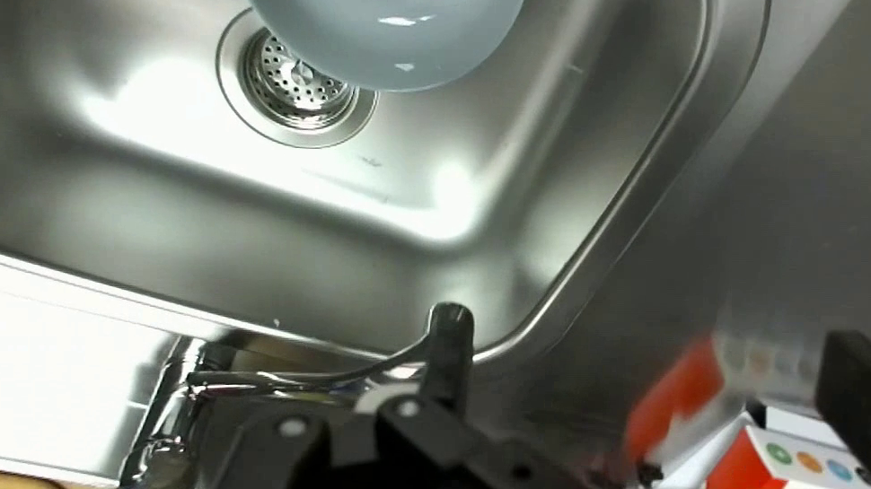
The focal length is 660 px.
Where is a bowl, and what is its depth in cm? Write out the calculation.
Location: (402, 27)
Edge pixels: (268, 27), (511, 27)
Size in pixels = 511 - 268 = 243 px
Real size ≈ 16.8 cm
Distance from the camera = focal length · real size / size in pixels = 660 · 16.8 / 243 = 45.6 cm
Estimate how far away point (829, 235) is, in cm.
55.4
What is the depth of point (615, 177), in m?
0.481
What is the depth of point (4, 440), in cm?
53.4
